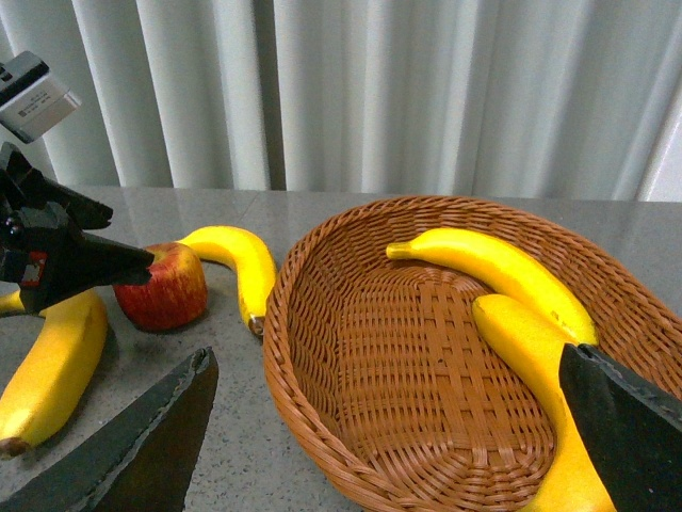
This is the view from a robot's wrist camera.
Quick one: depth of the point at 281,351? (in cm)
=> ~23.8 centimeters
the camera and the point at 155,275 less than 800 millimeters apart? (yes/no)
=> yes
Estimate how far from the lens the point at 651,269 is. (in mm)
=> ~445 millimeters
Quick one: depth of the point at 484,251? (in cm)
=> ~37.7 centimeters
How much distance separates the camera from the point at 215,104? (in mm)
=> ~628 millimeters
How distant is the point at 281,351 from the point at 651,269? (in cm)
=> ~41.8 centimeters
